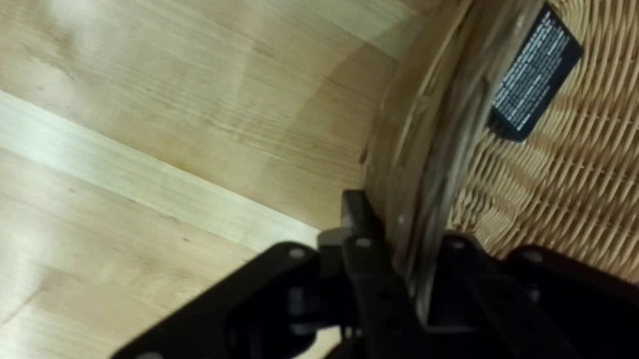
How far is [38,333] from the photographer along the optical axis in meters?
0.258

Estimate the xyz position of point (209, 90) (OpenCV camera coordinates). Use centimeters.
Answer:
(-5.8, -4.7, 24.4)

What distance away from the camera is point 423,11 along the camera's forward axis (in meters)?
0.256

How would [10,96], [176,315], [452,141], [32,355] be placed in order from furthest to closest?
[32,355] → [10,96] → [452,141] → [176,315]

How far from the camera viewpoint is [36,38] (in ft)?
0.726

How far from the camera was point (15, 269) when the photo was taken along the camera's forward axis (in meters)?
0.246

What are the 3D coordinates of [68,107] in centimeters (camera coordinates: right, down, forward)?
(-12.6, -3.6, 23.2)

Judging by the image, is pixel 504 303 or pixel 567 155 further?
pixel 567 155

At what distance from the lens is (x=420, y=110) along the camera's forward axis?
5.19 inches

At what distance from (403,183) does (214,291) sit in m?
0.060

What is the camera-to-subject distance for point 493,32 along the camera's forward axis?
0.383 ft

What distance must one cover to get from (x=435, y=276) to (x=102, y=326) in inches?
8.43

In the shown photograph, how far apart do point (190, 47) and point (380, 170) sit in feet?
0.447

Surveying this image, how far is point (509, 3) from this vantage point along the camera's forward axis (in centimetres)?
11.6

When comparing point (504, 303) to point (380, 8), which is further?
point (380, 8)

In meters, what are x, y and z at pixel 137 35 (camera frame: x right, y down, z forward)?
(-0.090, -0.072, 0.230)

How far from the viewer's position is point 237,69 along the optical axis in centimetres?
24.4

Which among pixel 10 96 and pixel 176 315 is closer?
pixel 176 315

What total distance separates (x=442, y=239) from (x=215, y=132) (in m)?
0.155

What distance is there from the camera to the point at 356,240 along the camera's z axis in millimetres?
130

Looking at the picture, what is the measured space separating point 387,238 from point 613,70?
0.605 ft

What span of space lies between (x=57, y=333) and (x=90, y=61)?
15.2 cm

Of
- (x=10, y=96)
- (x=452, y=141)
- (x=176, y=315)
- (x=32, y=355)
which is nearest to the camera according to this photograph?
(x=176, y=315)
